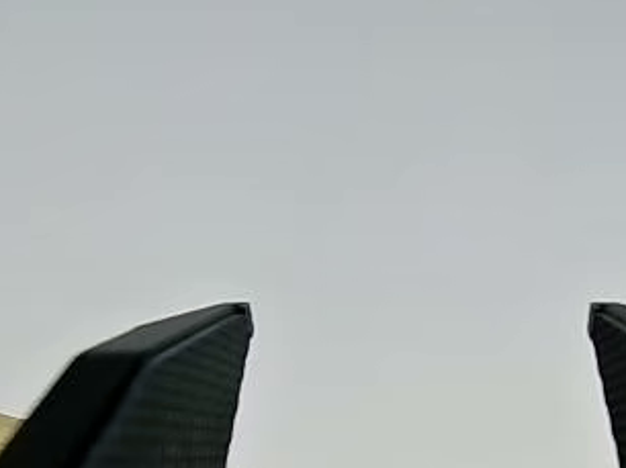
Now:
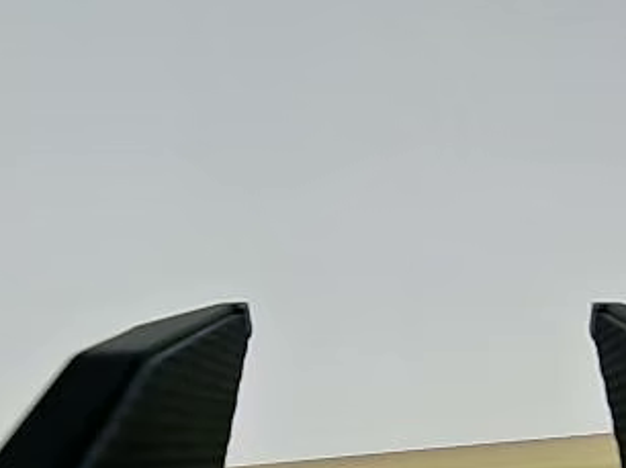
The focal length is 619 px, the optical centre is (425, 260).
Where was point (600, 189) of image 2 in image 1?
out of view
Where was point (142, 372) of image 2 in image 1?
on the gripper
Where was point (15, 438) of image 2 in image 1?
on the gripper
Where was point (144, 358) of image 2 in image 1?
on the gripper
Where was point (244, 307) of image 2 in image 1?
on the gripper
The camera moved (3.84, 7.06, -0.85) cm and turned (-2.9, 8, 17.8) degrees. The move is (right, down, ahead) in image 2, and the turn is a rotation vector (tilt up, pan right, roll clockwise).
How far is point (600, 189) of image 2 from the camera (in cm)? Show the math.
Match in image 1: out of view, so can't triangulate
Estimated depth ≈ 66.3 cm
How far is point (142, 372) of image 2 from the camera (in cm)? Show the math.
Match in image 1: it moves with the camera, so can't triangulate
Estimated depth ≈ 6.9 cm
